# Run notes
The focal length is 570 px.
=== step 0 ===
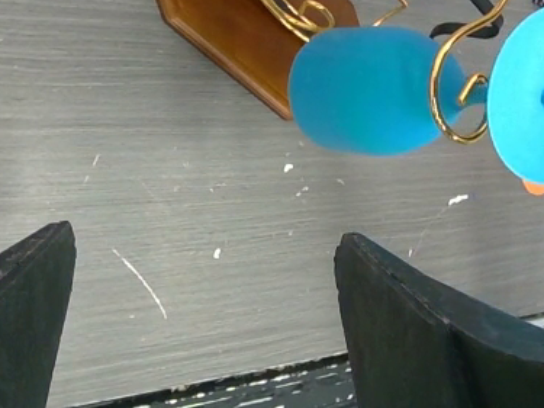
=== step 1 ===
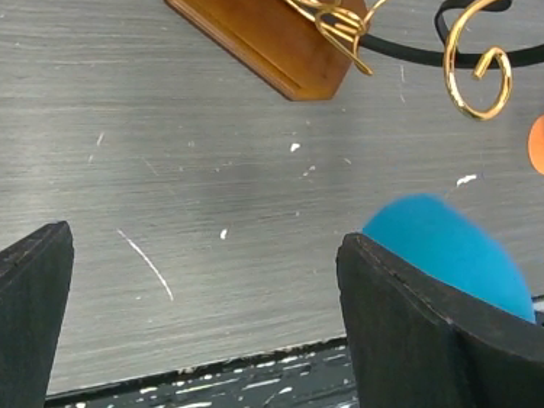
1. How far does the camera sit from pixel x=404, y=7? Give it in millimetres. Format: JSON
{"value_mm": 593}
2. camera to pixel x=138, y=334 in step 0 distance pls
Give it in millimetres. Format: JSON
{"value_mm": 481}
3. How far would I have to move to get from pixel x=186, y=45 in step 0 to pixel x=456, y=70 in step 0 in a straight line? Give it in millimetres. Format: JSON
{"value_mm": 251}
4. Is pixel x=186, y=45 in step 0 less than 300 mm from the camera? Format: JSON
{"value": false}
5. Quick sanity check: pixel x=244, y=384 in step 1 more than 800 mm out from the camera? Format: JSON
{"value": false}
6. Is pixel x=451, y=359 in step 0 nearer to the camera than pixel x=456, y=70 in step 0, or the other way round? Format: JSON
{"value": "pixel x=451, y=359 in step 0"}
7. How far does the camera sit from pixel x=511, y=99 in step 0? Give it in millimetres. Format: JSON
{"value_mm": 237}
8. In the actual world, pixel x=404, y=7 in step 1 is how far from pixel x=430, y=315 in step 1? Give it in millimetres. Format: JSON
{"value_mm": 557}
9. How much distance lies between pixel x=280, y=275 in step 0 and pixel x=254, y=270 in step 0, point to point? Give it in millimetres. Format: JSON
{"value_mm": 29}
